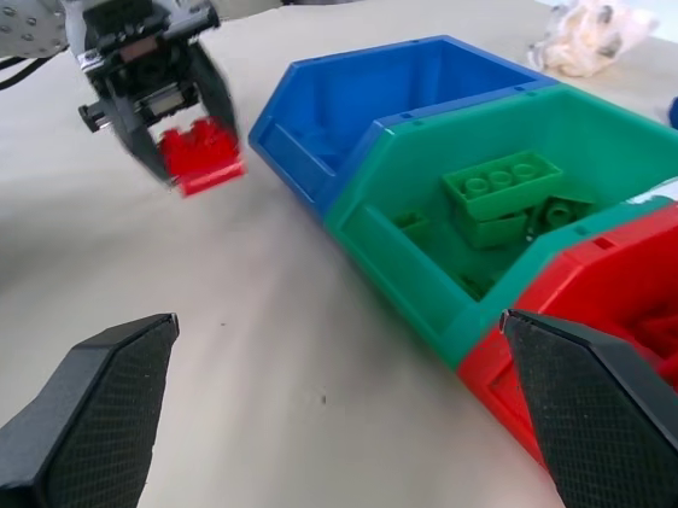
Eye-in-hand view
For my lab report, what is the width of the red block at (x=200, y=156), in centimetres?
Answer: 4 centimetres
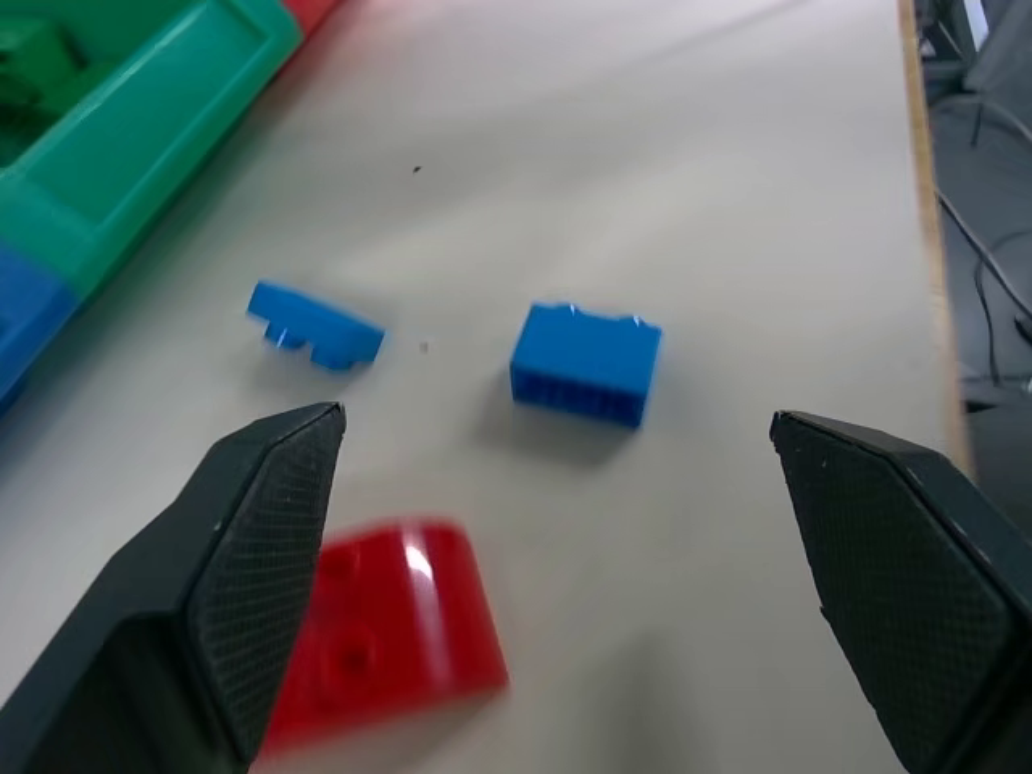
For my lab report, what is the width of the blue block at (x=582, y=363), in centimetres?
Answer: 3 centimetres
